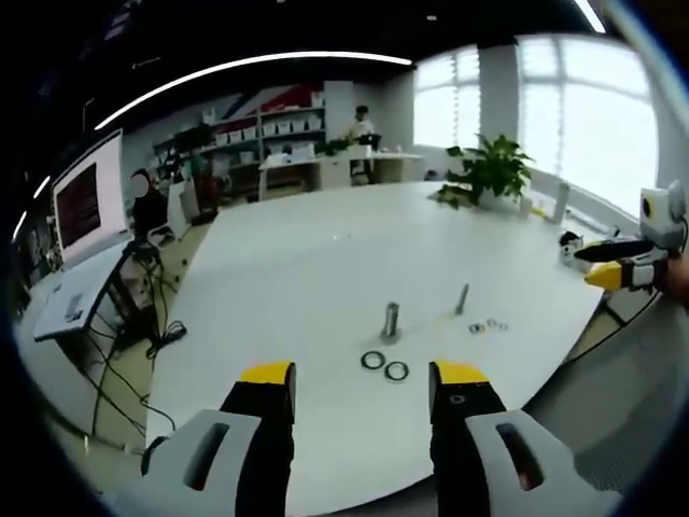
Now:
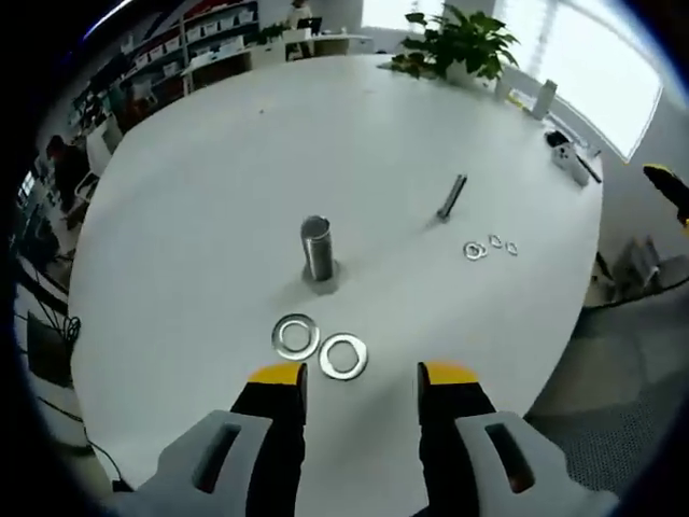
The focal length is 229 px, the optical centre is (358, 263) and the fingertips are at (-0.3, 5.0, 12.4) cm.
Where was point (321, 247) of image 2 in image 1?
[394, 316]
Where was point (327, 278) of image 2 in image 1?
[393, 335]
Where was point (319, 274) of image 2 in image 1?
[390, 331]
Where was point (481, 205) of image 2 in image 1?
[486, 302]
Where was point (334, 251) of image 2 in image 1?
[396, 325]
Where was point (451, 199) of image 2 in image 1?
[461, 299]
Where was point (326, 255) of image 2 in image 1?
[396, 320]
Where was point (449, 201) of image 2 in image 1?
[460, 301]
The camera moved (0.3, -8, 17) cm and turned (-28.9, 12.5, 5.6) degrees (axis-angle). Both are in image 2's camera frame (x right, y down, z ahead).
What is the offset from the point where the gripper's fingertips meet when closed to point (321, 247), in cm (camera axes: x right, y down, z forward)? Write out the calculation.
Match in image 1: (394, 316)
Lens distortion: small
Without the rotation = (394, 316) rotated by (28.9, -12.5, -5.6) degrees = (342, 196)
Disparity in y = 196 − 247 = -51 px
Pixels from centre = 196 − 263 = -67 px
Depth = (focal length × move down − pixels from centre × move ahead) / disparity = (229 × (-8) − (-67) × 17) / (-51) = (-1832 − (-1139)) / (-51) = -693 / (-51) = 13.6 cm
Right of the camera = (x − centre x) × depth / focal length = (321 − 358) × 13.6 / 229 = -2.2 cm
Down from the camera = (y − centre y) × depth / focal length = (247 − 263) × 13.6 / 229 = -1.0 cm
From the fingertips = (right, down, depth) − fingertips = (-2.2, -1.0, 13.6) − (-0.3, 5.0, 12.4) = (-1.9, -6.0, 1.2) cm
Would the fingertips close on that exact spot? no
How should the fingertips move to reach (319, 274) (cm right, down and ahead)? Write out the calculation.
Match in image 1: (390, 331)
Lens distortion: small
Without the rotation = (390, 331) rotated by (28.9, -12.5, -5.6) degrees = (339, 212)
Disparity in y = 212 − 274 = -62 px
Pixels from centre = 212 − 263 = -51 px
Depth = (focal length × move down − pixels from centre × move ahead) / disparity = (229 × (-8) − (-51) × 17) / (-62) = (-1832 − (-867)) / (-62) = -965 / (-62) = 15.6 cm
Right of the camera = (x − centre x) × depth / focal length = (319 − 358) × 15.6 / 229 = -2.7 cm
Down from the camera = (y − centre y) × depth / focal length = (274 − 263) × 15.6 / 229 = 0.7 cm
From the fingertips = (right, down, depth) − fingertips = (-2.7, 0.7, 15.6) − (-0.3, 5.0, 12.4) = (-2.4, -4.3, 3.2) cm
Would the fingertips close on that exact spot? no
